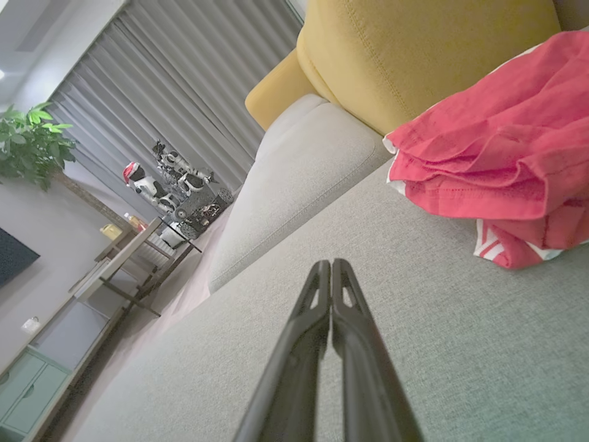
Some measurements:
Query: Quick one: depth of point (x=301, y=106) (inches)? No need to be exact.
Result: Looks like 84 inches.
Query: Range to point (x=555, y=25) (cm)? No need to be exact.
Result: Roughly 46 centimeters from the viewpoint.
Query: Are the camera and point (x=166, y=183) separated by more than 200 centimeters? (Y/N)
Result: Y.
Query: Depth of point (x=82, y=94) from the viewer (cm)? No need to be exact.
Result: Close to 361 centimeters.
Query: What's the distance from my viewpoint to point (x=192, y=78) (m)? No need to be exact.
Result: It's 3.56 meters away.
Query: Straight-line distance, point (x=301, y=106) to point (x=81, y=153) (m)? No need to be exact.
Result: ~3.06 meters
